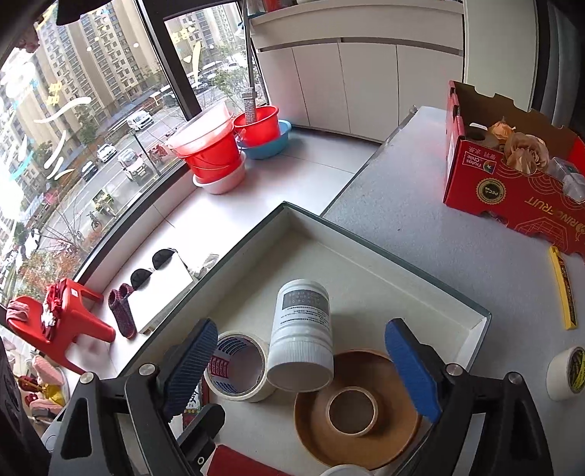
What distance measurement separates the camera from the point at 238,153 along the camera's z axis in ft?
3.944

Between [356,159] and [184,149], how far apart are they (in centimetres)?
86.6

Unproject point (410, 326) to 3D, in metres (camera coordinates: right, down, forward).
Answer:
(0.092, 0.067, 0.159)

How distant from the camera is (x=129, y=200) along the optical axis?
3.750 ft

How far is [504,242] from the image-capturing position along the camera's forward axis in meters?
0.178

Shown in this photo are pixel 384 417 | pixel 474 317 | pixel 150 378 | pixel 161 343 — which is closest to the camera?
pixel 150 378

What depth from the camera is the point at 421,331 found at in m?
0.154

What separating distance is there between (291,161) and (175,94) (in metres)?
0.816

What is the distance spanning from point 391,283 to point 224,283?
147 mm

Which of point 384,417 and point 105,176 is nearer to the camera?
point 384,417

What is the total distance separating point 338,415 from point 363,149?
51.53 inches

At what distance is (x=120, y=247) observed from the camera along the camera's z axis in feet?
3.590

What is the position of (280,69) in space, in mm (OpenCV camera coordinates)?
(-83, -1001, 1146)

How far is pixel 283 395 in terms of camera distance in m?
0.146

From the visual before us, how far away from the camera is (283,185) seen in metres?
1.180

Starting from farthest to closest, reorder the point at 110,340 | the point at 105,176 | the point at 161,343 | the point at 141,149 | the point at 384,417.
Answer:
the point at 141,149 > the point at 105,176 > the point at 110,340 > the point at 161,343 > the point at 384,417

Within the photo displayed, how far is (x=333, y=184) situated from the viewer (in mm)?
1099

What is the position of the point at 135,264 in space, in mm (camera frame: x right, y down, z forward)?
(-875, 132, 1107)

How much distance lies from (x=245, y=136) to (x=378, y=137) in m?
0.729

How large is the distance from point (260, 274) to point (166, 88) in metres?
1.381

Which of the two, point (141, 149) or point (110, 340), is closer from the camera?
point (110, 340)

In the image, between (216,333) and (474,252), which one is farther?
(474,252)

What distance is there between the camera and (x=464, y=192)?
7.72 inches
